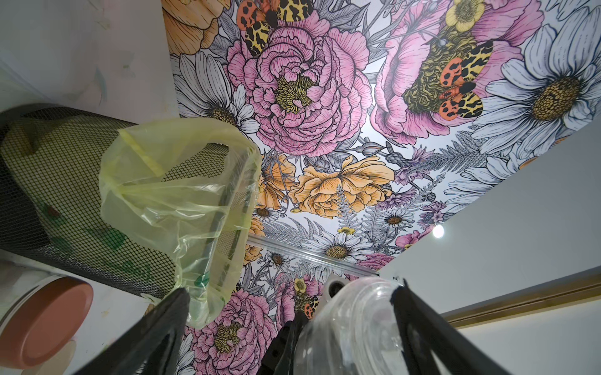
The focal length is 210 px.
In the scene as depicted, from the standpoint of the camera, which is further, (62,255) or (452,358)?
(62,255)

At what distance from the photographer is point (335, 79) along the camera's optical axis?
18.82 inches

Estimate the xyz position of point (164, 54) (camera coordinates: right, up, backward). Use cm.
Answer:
(-27.9, 25.7, -45.5)

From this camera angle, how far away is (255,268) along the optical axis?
0.971 meters

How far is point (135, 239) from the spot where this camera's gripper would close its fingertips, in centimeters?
14.9

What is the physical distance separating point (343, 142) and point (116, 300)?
701mm

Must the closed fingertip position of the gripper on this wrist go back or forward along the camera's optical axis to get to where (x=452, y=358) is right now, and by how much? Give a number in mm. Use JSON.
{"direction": "back", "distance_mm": 34}

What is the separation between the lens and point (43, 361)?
235 millimetres

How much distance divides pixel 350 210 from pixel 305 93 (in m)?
0.463

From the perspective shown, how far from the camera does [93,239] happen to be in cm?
20.6

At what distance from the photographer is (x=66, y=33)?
0.851 feet

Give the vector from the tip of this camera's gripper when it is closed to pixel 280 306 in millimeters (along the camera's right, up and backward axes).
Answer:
(-56, -454, -811)

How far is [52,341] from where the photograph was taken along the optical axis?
0.238 m

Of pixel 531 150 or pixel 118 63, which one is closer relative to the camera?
pixel 118 63

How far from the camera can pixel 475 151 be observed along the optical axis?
561mm

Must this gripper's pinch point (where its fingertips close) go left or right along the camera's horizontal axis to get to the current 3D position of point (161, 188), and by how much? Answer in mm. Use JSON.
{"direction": "left", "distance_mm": 113}

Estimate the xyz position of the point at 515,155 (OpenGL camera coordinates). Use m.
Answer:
(0.582, 0.064, -0.553)

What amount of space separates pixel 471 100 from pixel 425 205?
369mm

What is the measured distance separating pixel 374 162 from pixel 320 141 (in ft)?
0.585

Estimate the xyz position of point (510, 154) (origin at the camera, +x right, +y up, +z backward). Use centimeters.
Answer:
(57.0, 6.7, -55.2)

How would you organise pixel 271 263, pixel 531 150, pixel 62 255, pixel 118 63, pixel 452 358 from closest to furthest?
pixel 452 358 < pixel 62 255 < pixel 118 63 < pixel 531 150 < pixel 271 263

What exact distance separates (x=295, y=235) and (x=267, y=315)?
326 millimetres

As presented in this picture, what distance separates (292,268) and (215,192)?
906 millimetres

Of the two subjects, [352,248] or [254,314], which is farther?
[352,248]

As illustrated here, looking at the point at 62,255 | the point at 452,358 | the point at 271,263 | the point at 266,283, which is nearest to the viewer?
the point at 452,358

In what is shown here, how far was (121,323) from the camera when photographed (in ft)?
1.916

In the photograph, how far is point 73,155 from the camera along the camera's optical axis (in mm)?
209
